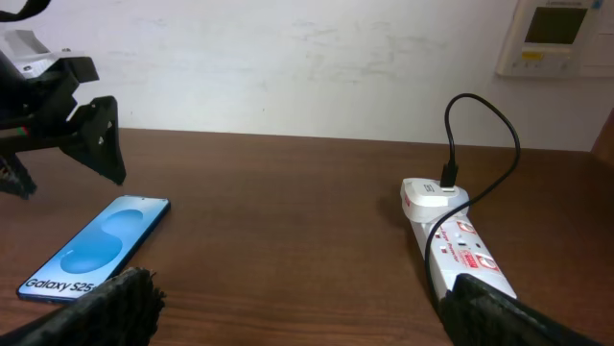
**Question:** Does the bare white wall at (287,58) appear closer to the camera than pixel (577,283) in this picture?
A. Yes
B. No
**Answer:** B.

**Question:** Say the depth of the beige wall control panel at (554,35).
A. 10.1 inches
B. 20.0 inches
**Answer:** B.

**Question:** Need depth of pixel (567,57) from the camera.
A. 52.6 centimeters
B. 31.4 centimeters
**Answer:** A.

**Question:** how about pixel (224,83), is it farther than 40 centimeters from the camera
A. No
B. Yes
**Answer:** B.

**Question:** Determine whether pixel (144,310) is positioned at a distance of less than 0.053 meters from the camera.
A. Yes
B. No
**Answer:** B.

